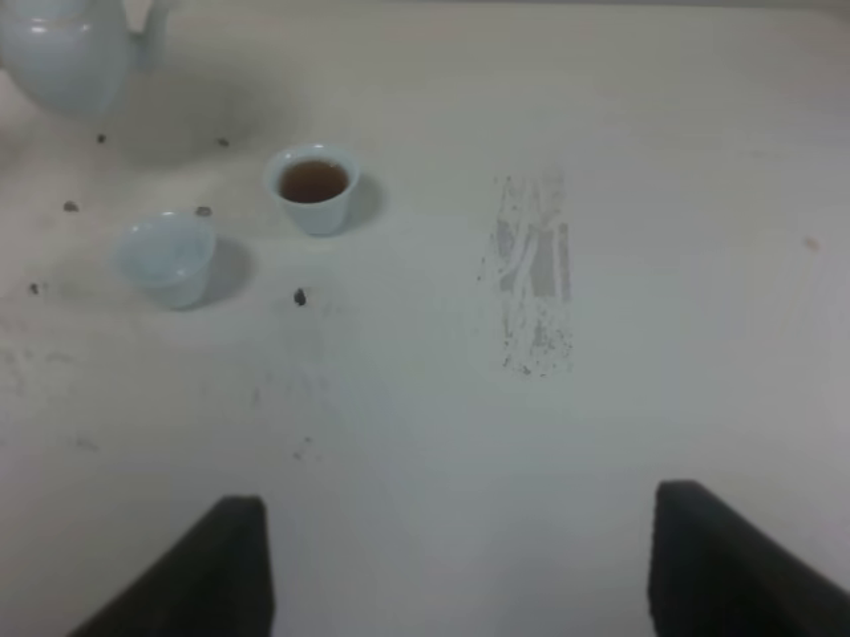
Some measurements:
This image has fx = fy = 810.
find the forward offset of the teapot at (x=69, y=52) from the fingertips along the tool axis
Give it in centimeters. 33 cm
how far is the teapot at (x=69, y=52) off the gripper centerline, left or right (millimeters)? Left: 170 mm
